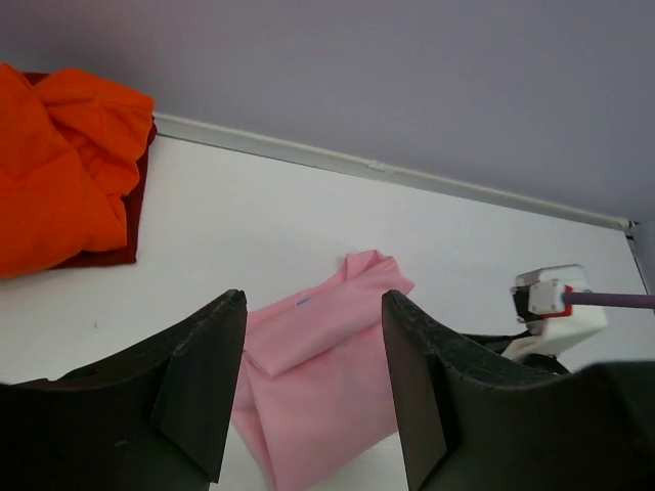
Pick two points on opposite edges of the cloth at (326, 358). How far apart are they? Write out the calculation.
Real size ≈ 18.1 cm
Edges: (290, 297), (376, 442)
Apparent size = √((376 − 290)² + (442 − 297)²) = 169 px
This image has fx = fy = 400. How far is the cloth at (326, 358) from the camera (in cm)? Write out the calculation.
Depth = focal length × real size / apparent size = 400 × 18.1 / 169 = 42.8 cm
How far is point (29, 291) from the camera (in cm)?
38.0
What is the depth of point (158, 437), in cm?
7.5
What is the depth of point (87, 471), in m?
0.058
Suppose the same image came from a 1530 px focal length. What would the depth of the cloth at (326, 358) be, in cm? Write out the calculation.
Depth = focal length × real size / apparent size = 1530 × 18.1 / 169 = 163.9 cm
